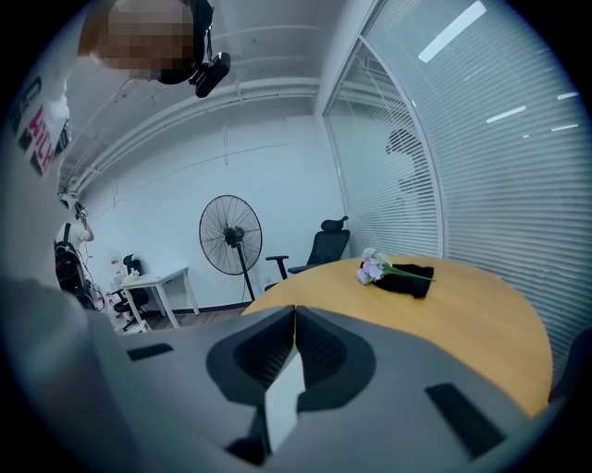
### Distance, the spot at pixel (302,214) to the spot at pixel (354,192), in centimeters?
70.2 cm

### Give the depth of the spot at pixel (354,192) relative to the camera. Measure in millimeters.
1364 mm

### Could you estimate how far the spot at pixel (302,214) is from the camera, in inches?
69.7 in

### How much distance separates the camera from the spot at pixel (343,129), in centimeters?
123.1 cm

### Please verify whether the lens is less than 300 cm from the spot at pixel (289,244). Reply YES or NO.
YES

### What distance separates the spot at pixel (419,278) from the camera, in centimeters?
41.5 cm

